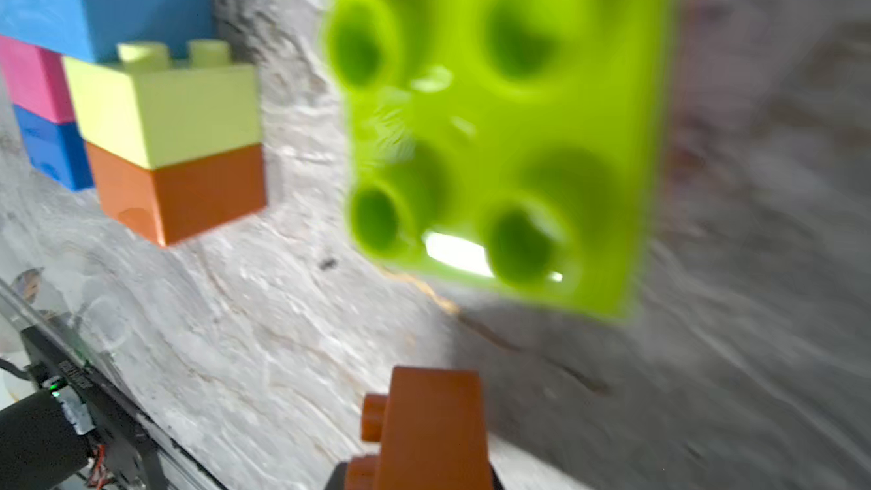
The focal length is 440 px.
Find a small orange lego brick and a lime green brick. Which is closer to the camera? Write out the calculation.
Small orange lego brick: pixel (421, 489), depth ≈ 6.7 cm
Lime green brick: pixel (164, 111), depth ≈ 9.9 cm
Depths: 6.7 < 9.9
Closer: small orange lego brick
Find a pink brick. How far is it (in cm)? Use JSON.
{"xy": [34, 73], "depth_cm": 11.8}
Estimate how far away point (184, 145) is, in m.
0.105
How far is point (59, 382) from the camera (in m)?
0.313
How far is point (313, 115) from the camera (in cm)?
10.7
